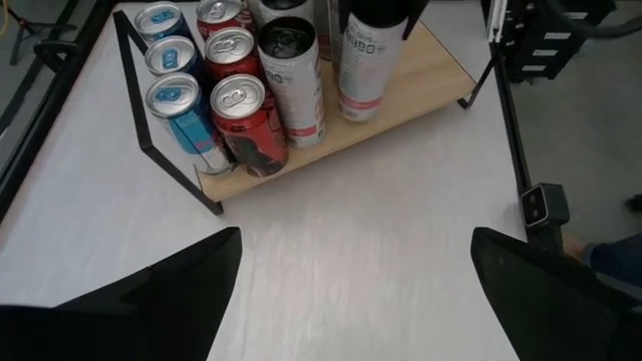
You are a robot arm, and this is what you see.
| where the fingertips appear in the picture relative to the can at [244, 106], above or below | below |
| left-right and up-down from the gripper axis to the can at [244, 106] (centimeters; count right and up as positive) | -8.7, +1.8 |
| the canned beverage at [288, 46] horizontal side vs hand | left |
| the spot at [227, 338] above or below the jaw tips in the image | below |
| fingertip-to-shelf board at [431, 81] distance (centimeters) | 41.5 |
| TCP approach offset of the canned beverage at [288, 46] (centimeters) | 22.3 |
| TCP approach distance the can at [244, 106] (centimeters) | 22.0 |
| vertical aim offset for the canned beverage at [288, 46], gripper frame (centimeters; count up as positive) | +7.2 |
